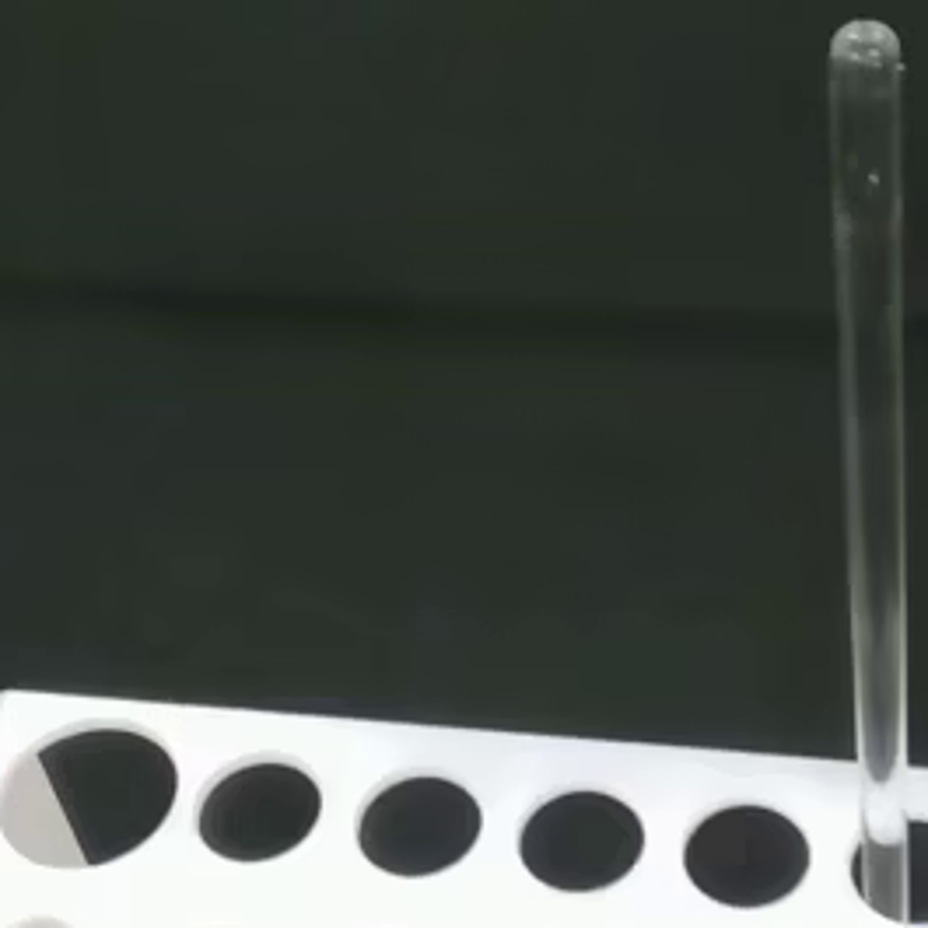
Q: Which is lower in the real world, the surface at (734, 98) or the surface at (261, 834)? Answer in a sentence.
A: It's the surface at (734, 98).
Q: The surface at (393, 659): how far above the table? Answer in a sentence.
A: It's 0.0 cm up.
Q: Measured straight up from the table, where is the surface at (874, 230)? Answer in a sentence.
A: Its height is 22.0 cm.
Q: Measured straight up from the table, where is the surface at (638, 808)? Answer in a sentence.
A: Its height is 8.8 cm.
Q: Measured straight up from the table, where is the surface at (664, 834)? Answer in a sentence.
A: It's 8.9 cm up.
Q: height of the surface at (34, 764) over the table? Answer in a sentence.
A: It's 8.3 cm up.
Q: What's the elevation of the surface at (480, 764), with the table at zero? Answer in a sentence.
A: Its height is 8.7 cm.
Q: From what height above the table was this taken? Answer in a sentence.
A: It's 40.0 cm up.
